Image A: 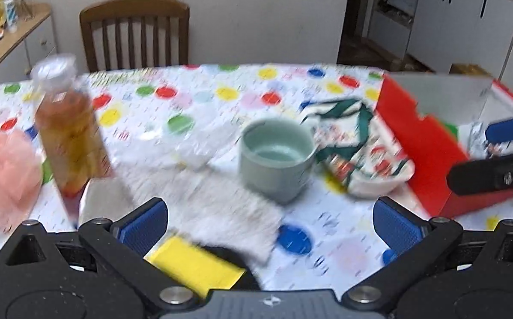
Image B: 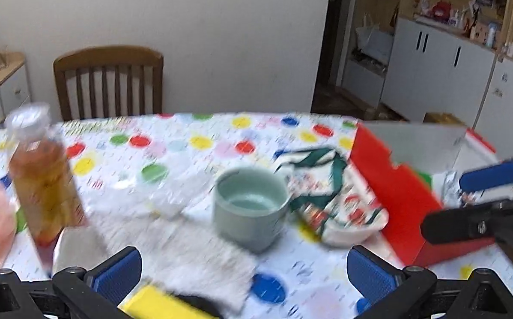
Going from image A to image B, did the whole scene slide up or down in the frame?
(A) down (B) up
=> A
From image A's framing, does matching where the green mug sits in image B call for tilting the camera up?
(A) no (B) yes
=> B
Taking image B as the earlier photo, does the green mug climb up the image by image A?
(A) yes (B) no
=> A
